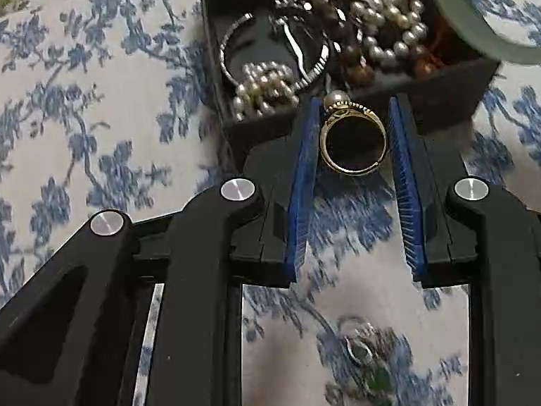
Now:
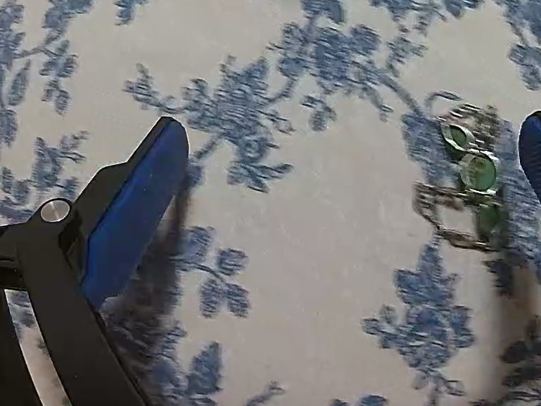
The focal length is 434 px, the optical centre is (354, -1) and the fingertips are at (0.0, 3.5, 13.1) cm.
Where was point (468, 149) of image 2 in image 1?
[368, 362]
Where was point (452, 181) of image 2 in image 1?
[354, 382]
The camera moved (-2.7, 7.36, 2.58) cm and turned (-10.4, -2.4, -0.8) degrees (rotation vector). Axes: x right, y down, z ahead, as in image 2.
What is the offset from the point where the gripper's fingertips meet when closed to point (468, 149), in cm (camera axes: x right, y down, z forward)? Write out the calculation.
Same point in image 1: (368, 362)
Lens distortion: too large to triangulate
Depth ≈ 13.2 cm
Right of the camera ≈ 3.7 cm
Down from the camera ≈ 4.9 cm
Offset = (right, down, depth) - fingertips = (3.7, 4.9, 13.2) - (0.0, 3.5, 13.1) = (3.7, 1.4, 0.1) cm
Between the fingers? maybe
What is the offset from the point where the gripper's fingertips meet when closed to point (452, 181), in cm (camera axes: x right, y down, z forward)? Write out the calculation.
Same point in image 1: (354, 382)
Lens distortion: too large to triangulate
Depth ≈ 12.6 cm
Right of the camera ≈ 3.1 cm
Down from the camera ≈ 5.7 cm
Offset = (right, down, depth) - fingertips = (3.1, 5.7, 12.6) - (0.0, 3.5, 13.1) = (3.1, 2.2, -0.5) cm
Between the fingers? no
